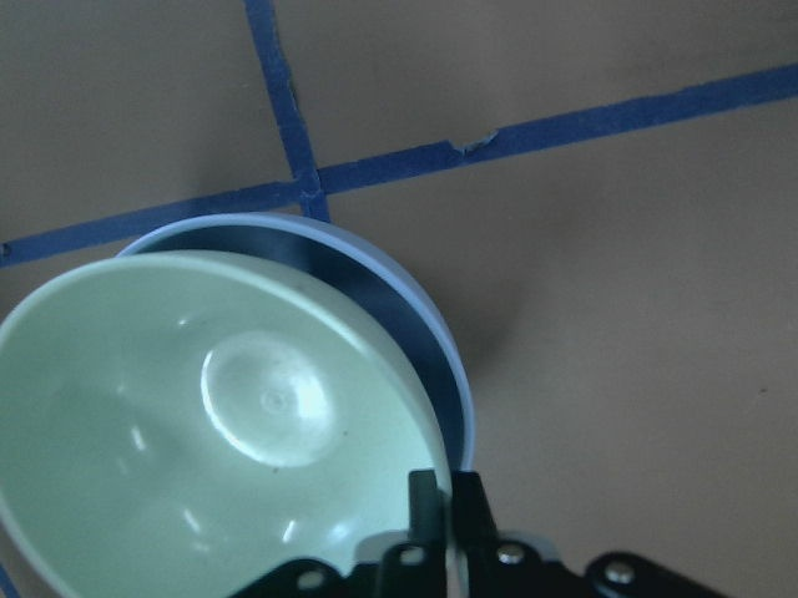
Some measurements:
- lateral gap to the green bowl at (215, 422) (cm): left 8.1
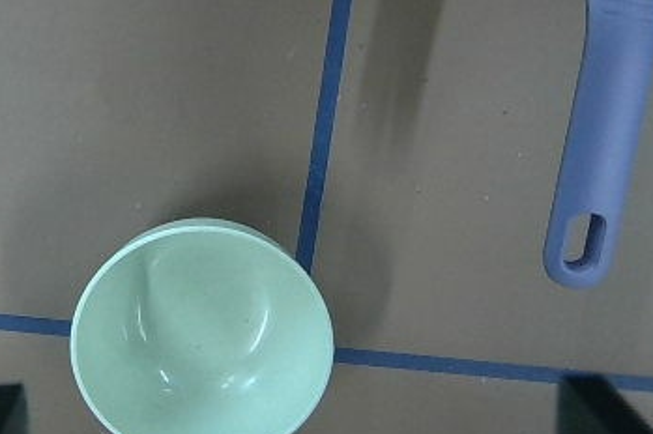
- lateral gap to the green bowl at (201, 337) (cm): left 2.7
